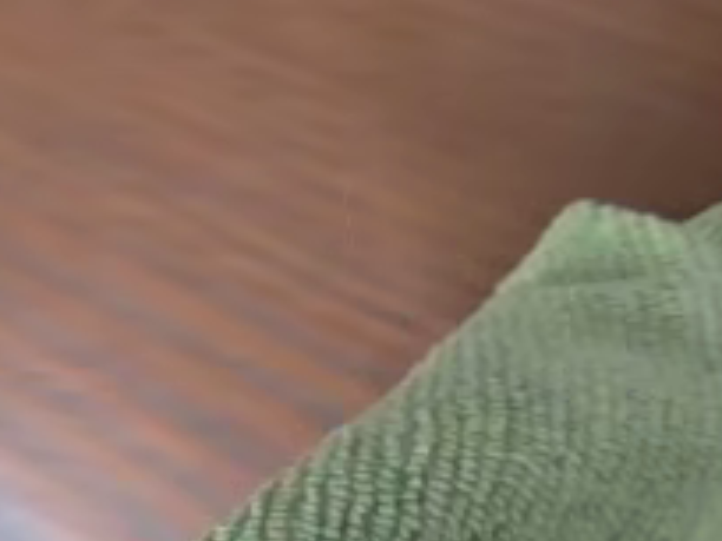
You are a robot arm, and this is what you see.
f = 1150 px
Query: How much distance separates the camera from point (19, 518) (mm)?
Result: Close to 261 millimetres.
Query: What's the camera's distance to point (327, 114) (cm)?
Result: I'd estimate 27.0 centimetres.
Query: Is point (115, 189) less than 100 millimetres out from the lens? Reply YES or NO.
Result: NO
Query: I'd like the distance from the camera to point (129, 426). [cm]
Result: About 26.3 centimetres.
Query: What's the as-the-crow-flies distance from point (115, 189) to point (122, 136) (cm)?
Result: Best guess: 1.3 centimetres.
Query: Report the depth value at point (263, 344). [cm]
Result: Point (263, 344) sits about 26.4 centimetres away.
